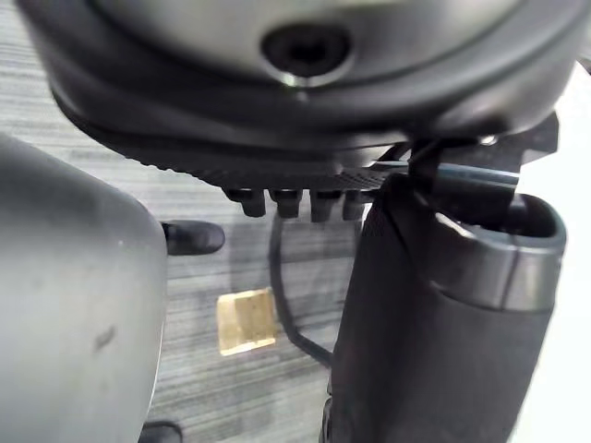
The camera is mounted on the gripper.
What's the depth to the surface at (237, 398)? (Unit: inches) That's 23.8 in.
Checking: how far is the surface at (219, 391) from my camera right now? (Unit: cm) Somewhere near 59.0 cm.
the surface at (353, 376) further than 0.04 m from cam Yes.
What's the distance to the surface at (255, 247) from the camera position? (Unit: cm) The camera is 62.5 cm from the surface at (255, 247).
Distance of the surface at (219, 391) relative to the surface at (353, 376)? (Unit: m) About 0.636 m.
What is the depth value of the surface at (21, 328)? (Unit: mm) 106 mm from the camera.
